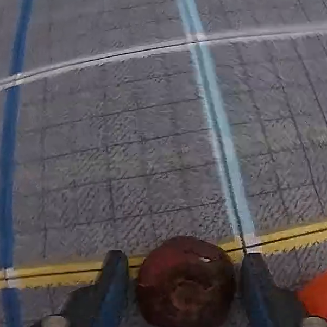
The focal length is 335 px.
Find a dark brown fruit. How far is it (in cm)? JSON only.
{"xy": [185, 292], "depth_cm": 10.0}
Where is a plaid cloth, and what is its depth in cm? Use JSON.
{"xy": [128, 110], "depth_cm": 14.8}
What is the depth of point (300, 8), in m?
0.167
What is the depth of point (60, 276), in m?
0.124
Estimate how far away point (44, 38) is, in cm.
17.0
